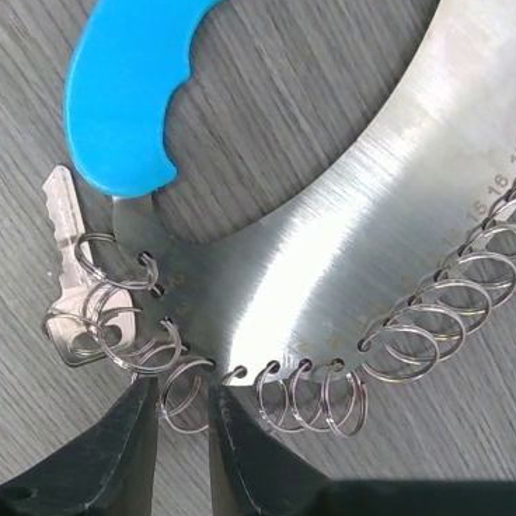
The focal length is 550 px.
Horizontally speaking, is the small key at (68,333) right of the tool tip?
nope

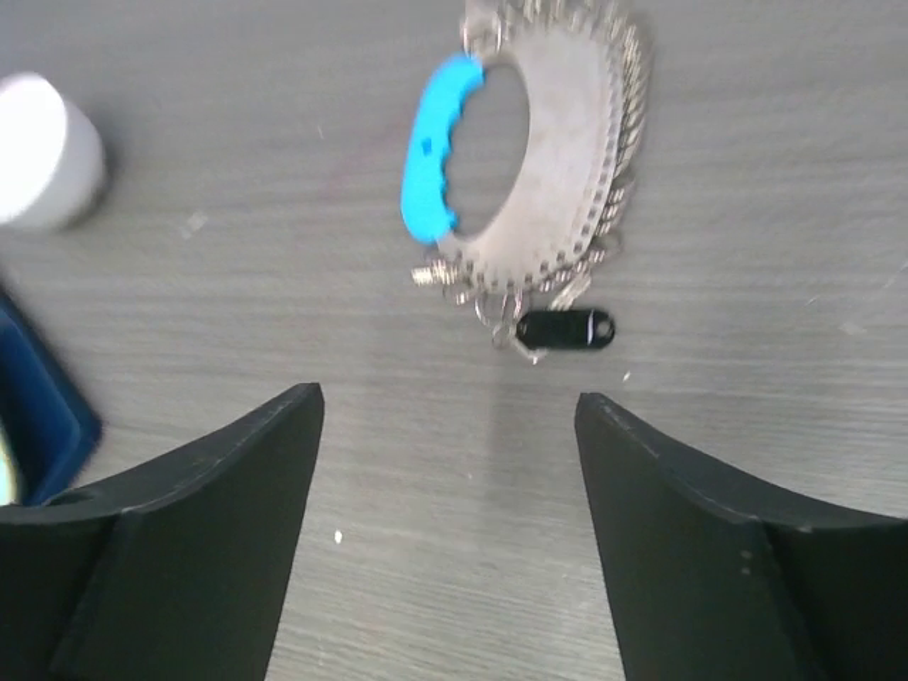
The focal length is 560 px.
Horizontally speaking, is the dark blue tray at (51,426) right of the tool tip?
nope

